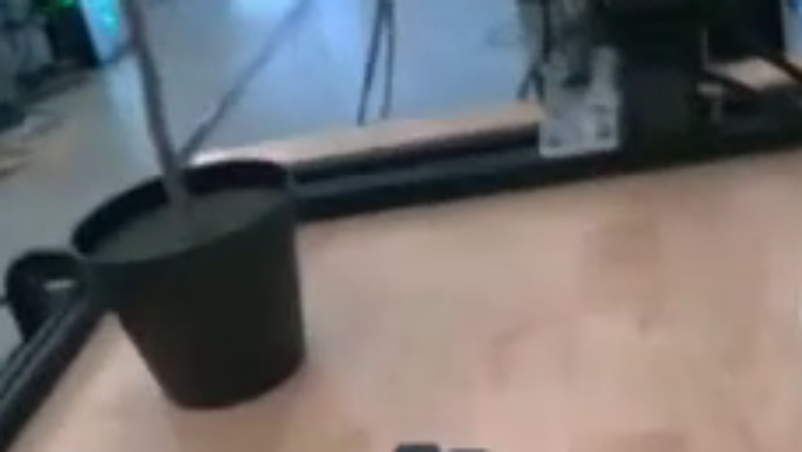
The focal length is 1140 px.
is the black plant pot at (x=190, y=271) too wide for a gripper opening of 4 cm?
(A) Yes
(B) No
A
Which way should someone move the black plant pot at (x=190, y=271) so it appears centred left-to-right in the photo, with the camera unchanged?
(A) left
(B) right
B
